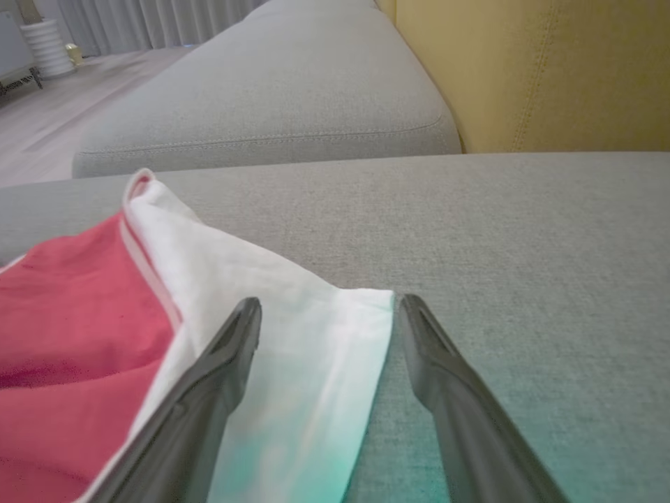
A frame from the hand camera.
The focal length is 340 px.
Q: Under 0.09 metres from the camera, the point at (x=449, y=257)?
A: no
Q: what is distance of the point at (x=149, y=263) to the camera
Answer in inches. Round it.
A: 5
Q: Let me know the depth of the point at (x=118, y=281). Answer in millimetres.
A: 141
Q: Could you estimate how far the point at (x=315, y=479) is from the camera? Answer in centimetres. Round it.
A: 9
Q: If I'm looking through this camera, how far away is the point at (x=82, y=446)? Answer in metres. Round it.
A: 0.09
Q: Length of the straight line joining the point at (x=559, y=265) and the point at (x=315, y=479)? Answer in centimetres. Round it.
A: 14
